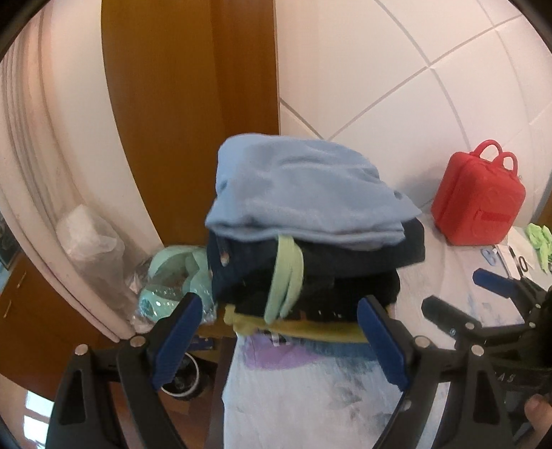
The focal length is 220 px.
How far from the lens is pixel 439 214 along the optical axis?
453 millimetres

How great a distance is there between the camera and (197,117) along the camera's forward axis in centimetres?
40.4

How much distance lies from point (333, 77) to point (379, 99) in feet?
0.444

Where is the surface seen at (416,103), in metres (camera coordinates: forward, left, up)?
(0.445, -0.381, 0.337)

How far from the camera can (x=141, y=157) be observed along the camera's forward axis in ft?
1.504

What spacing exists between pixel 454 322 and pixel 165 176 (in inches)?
23.93

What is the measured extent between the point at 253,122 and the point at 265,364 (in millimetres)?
456

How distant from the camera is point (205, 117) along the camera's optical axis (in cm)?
40.8

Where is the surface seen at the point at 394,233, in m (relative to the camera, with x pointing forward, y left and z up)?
(0.210, -0.126, -0.009)

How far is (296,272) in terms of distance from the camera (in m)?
0.164

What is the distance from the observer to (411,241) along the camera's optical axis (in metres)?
0.220

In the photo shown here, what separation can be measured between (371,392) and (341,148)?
360 millimetres

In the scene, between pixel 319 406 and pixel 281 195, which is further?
pixel 319 406

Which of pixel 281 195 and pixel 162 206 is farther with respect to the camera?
pixel 162 206

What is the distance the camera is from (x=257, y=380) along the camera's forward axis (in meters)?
0.260

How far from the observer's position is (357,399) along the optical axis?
8.96 inches

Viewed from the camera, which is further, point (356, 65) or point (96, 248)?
point (96, 248)

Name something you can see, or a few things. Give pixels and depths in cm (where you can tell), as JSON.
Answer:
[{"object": "red case", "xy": [478, 205]}, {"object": "tiled wall", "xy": [421, 195], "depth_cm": 62.6}]
